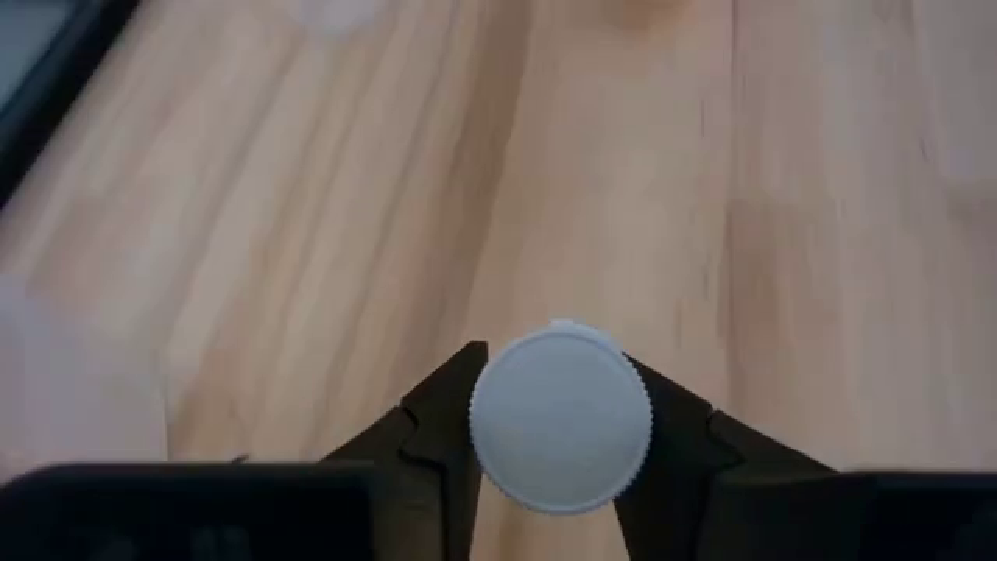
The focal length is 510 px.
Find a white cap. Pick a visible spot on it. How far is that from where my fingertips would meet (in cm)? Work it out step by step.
Where the fingertips would meet: at (548, 373), depth ≈ 11.0 cm
White cap: at (558, 399), depth ≈ 7.4 cm
Ahead = object depth - fingertip depth = 7.4 - 11.0 = -3.6 cm
Right of the fingertips ≈ -0.2 cm
Down from the fingertips ≈ -0.2 cm
Straight-line distance = √(ahead² + right² + down²) = √((-3.6)² + (-0.2)² + (-0.2)²) = 3.6 cm
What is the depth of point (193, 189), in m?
0.271
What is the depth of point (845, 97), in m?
0.255
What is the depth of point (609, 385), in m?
0.074
